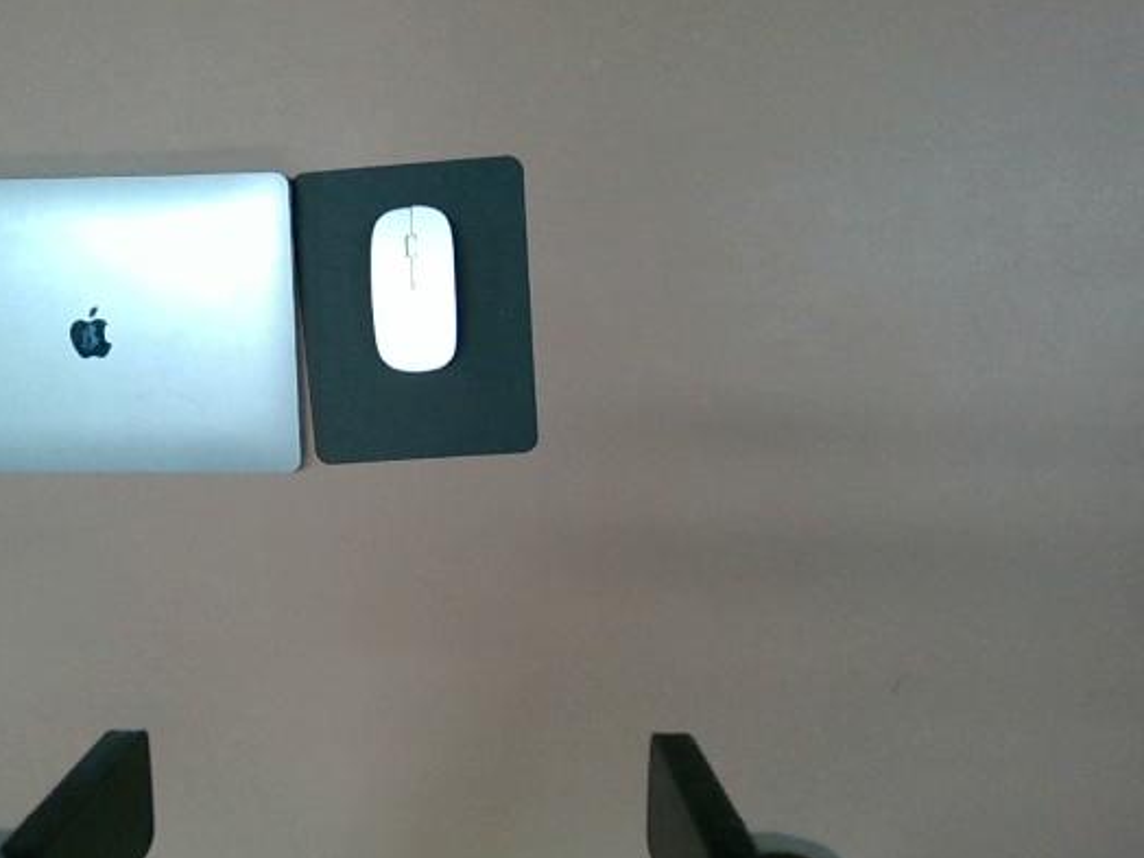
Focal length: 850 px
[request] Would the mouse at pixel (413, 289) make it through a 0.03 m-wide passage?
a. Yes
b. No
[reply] b. No
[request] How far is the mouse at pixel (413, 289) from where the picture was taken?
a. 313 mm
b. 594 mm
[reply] b. 594 mm
